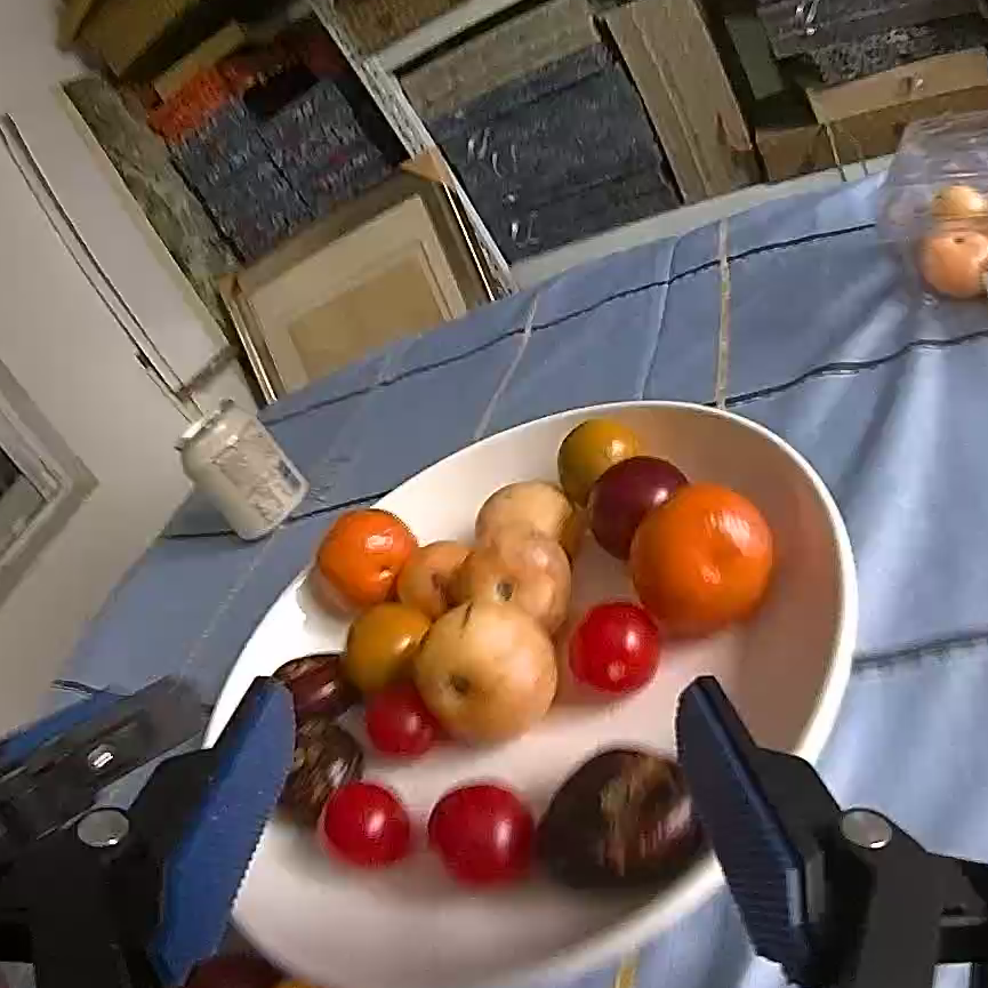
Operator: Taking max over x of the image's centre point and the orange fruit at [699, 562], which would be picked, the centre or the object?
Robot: The object.
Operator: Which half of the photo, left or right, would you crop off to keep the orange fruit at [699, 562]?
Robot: Left.
